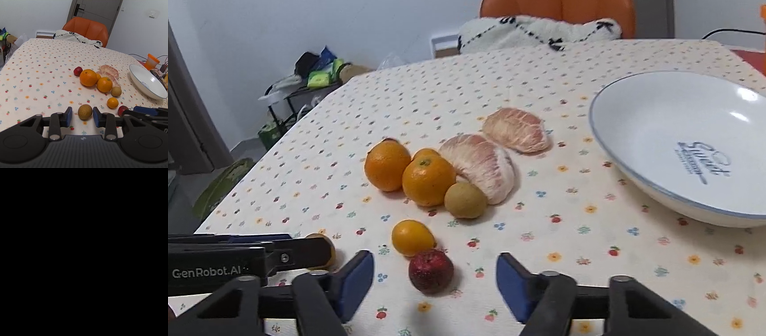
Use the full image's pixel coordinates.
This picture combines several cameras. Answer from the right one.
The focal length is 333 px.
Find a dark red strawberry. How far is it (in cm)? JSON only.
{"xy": [430, 271], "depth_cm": 18.0}
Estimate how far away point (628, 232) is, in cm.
18.0
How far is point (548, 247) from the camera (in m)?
0.191
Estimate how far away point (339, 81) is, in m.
1.796
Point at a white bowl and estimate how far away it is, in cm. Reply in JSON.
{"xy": [669, 117], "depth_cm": 24.5}
